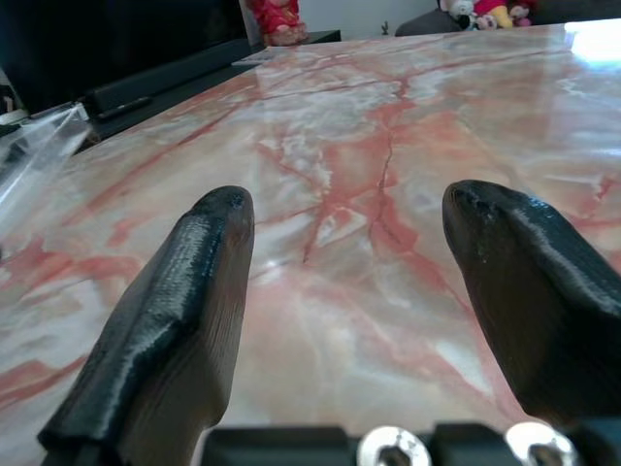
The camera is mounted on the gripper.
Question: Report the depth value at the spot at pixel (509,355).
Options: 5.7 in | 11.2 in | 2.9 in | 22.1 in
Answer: 2.9 in

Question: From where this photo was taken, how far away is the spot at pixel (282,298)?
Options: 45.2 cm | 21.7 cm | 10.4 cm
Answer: 21.7 cm

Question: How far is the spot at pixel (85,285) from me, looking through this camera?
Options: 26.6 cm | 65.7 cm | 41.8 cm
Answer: 26.6 cm

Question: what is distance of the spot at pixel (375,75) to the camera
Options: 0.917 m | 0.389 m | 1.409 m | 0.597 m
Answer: 0.597 m

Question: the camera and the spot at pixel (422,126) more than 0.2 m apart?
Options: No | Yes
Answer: Yes

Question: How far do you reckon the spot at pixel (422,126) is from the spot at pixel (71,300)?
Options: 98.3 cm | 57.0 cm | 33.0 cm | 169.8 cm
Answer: 33.0 cm

